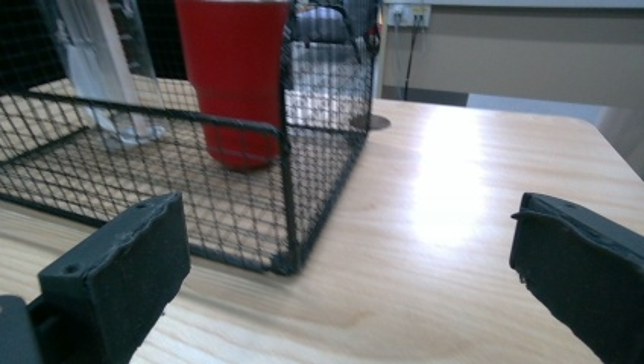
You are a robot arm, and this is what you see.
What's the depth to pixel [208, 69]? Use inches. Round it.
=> 9 in
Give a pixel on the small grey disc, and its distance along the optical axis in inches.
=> [380, 123], 16 in
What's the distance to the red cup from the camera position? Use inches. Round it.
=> 10 in
